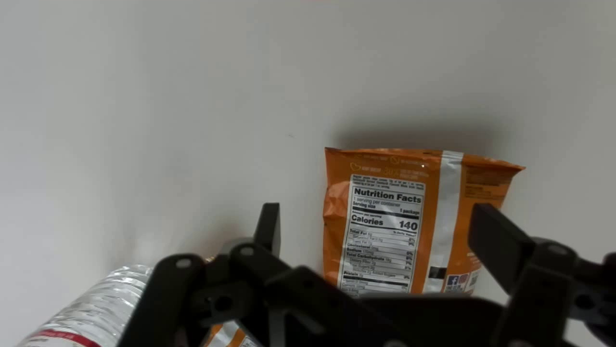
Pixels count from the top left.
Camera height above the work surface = 27.4 centimeters
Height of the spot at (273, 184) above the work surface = 0.0 centimeters
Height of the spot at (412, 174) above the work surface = 2.6 centimeters
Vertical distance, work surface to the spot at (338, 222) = 1.8 centimeters
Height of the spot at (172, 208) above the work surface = 0.0 centimeters
